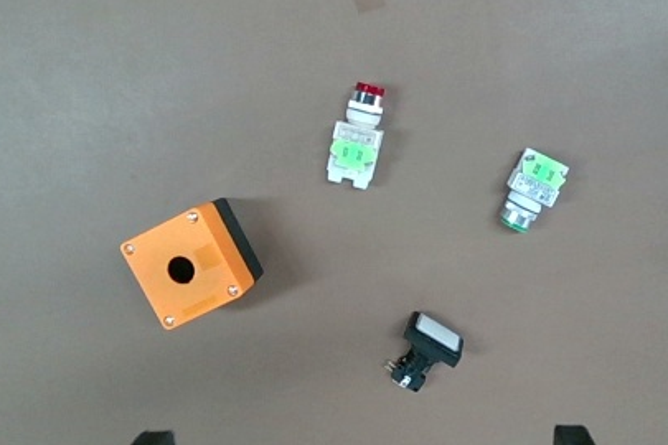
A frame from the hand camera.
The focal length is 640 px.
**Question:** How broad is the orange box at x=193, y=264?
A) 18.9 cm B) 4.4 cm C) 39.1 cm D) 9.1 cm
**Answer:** D

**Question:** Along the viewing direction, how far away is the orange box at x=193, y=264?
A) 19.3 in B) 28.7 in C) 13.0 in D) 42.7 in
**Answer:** A

